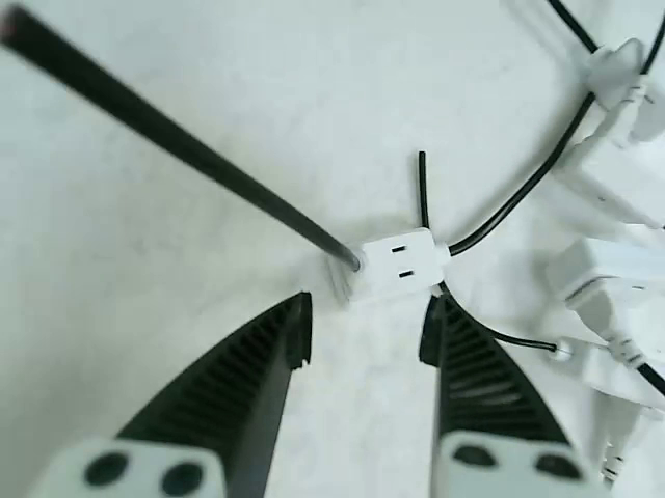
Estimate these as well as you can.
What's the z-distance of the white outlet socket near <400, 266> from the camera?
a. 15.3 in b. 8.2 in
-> b. 8.2 in
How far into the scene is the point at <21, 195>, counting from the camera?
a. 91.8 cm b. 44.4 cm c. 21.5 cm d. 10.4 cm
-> c. 21.5 cm
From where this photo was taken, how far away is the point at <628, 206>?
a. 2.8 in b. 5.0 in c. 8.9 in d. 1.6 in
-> c. 8.9 in
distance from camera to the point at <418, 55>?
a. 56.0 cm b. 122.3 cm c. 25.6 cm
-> c. 25.6 cm
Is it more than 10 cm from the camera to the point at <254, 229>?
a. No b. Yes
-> b. Yes
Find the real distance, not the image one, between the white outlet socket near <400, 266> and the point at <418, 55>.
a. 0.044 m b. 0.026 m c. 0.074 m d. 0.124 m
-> d. 0.124 m
